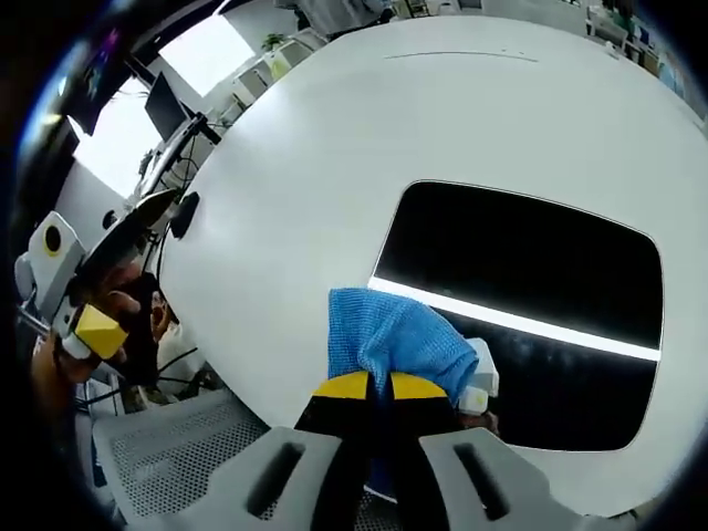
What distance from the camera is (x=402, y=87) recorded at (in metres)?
0.249

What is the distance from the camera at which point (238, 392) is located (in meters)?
0.173

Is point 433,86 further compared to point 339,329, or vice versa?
point 433,86

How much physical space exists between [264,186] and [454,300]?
0.260 metres

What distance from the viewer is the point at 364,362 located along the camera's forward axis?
4.32 inches

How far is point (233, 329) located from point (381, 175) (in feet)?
0.670

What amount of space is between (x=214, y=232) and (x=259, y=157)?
13.9 centimetres

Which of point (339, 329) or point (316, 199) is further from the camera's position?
point (316, 199)

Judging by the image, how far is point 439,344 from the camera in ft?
0.354

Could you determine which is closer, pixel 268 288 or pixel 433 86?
pixel 268 288

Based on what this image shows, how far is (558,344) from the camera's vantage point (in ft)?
0.322

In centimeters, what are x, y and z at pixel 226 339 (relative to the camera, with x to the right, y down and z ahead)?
(-14.3, 7.2, 20.1)

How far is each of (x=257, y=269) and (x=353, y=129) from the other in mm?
192

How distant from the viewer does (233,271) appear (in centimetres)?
23.0

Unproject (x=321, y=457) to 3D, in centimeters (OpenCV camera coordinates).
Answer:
(-1.3, 5.4, 4.9)

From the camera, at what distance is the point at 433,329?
0.365 ft

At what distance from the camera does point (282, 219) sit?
22.6 centimetres

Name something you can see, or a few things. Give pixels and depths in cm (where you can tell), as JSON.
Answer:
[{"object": "dark rectangular mirror", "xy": [520, 299]}, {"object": "blue cleaning cloth", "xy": [393, 337], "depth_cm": 11.4}, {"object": "white round table", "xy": [332, 144], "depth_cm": 24.4}]
